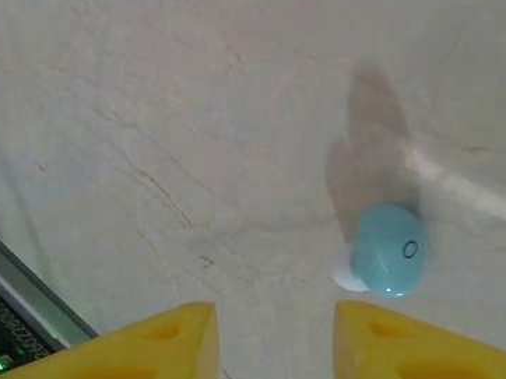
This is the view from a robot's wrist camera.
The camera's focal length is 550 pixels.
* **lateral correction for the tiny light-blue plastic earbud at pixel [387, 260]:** right
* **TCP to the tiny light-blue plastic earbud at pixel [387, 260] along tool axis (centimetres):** 3.1
